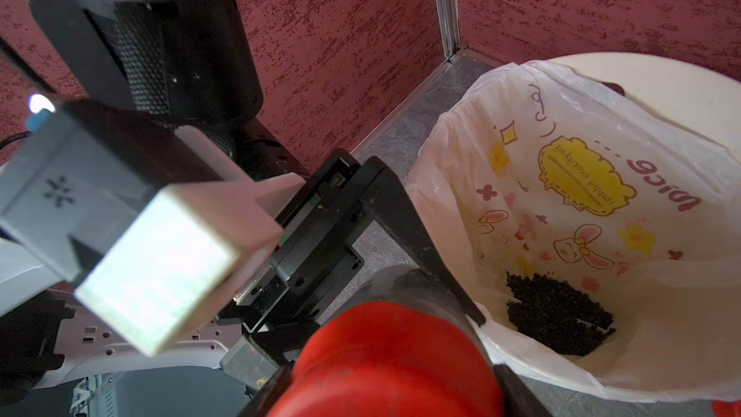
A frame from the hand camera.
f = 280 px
Am I, at my fingertips, closer than 60cm to the white printed bag @ (553,180)? (yes/no)
yes
